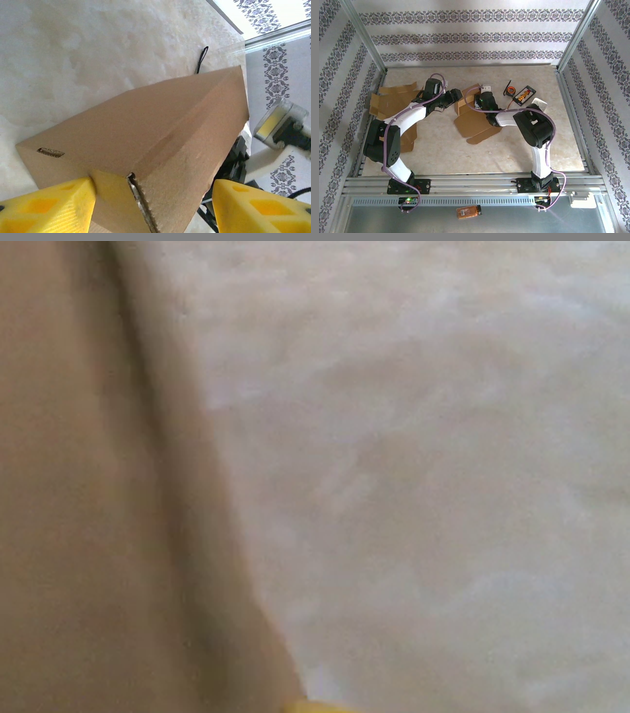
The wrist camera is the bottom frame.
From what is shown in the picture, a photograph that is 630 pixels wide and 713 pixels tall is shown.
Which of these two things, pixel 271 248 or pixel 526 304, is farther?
pixel 271 248

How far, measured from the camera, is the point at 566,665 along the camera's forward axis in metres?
0.170

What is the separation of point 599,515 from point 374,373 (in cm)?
7.5

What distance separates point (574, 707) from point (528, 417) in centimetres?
8.0

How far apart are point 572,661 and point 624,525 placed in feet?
0.124

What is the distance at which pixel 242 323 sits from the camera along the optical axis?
0.253m

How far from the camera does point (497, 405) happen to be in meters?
0.216

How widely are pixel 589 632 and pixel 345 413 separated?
8.7cm

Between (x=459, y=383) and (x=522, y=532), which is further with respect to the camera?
(x=459, y=383)

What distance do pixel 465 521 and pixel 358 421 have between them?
4.4 centimetres

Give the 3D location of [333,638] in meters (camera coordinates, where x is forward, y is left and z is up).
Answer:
(0.181, -0.004, -0.037)

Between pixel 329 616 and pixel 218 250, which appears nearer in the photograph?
pixel 329 616

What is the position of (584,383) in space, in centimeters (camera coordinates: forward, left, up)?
(21.6, -7.3, 2.6)

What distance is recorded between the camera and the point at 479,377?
22.3cm

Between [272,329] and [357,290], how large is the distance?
1.22 inches

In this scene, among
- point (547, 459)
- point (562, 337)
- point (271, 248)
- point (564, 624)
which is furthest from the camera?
point (271, 248)

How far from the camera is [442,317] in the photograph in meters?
0.240

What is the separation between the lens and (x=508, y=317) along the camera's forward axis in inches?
9.29

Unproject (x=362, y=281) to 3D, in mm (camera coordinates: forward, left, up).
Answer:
(256, -15, 66)

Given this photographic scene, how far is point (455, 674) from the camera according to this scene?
0.564ft

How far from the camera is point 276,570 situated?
194mm

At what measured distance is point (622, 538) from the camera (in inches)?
7.34

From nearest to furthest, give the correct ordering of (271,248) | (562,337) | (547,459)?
1. (547,459)
2. (562,337)
3. (271,248)
